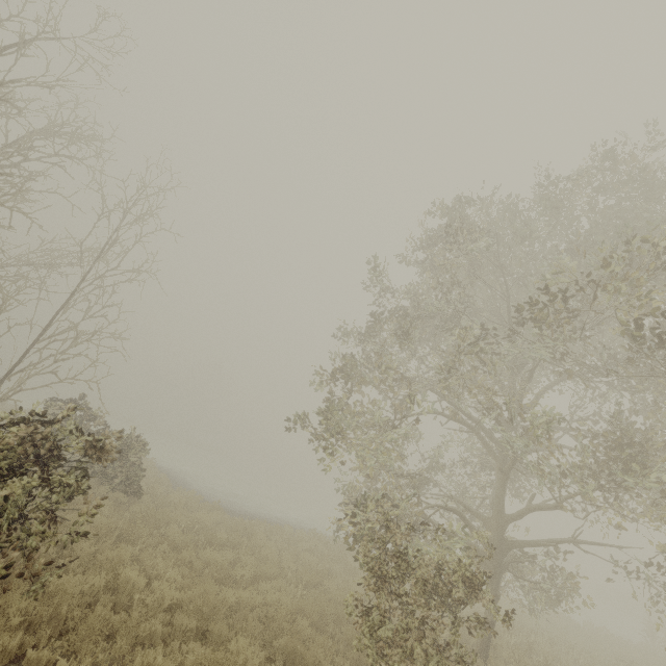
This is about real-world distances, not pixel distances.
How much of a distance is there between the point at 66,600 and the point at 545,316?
949cm

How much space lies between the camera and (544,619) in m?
15.1

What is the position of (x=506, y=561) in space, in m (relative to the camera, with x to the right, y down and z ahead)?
(5.24, 6.91, 10.08)

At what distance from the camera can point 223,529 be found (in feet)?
40.1

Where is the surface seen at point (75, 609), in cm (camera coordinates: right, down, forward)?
(-391, 419, 505)

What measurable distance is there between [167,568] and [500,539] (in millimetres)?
8850

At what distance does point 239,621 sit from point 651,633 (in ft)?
89.7

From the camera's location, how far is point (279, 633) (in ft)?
21.2

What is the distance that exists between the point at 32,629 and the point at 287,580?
6.43m

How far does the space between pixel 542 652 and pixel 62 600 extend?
1234 cm

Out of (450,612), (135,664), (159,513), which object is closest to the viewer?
(135,664)

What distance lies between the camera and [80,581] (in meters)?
5.82

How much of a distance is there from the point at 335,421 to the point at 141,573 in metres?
5.40

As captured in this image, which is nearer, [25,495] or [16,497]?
[16,497]

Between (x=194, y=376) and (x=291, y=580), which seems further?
(x=194, y=376)

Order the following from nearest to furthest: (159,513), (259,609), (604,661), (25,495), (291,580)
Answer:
(25,495)
(259,609)
(291,580)
(159,513)
(604,661)

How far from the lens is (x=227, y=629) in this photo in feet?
20.5

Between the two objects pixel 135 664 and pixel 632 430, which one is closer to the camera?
pixel 135 664

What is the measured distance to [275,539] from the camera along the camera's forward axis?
43.8ft

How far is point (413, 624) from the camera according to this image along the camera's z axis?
18.0ft
